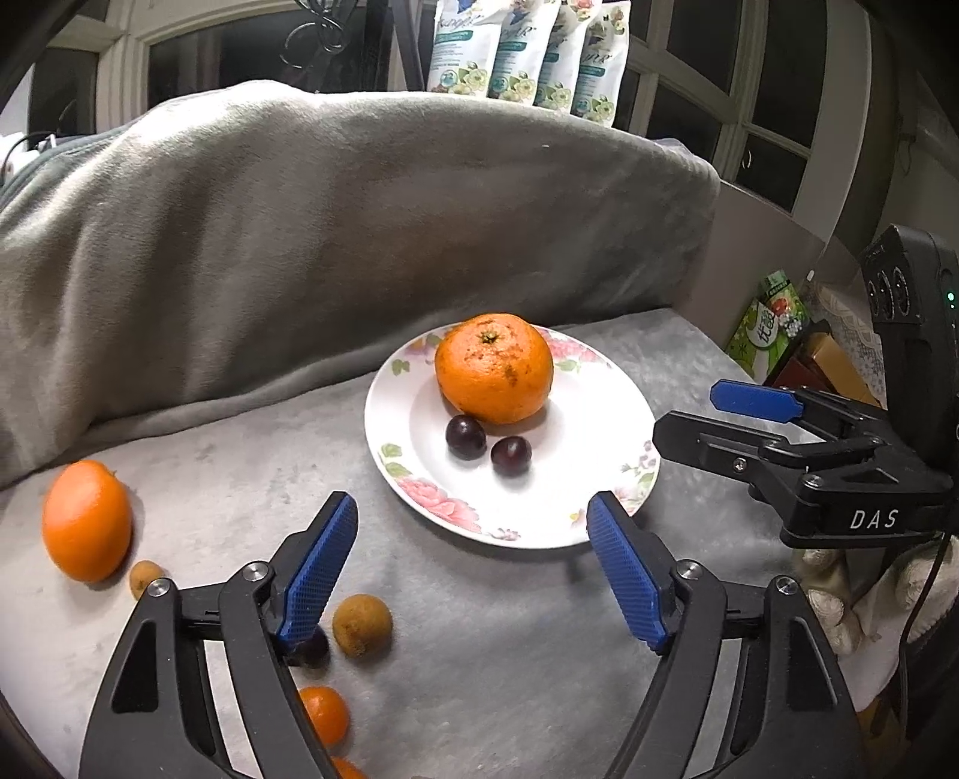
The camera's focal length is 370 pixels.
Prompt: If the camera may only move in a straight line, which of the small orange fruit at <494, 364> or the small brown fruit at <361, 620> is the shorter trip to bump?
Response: the small brown fruit

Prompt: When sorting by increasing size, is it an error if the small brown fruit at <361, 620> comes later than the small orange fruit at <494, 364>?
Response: yes

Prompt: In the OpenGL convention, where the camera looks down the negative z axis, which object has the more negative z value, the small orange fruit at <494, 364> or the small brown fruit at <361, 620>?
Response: the small orange fruit

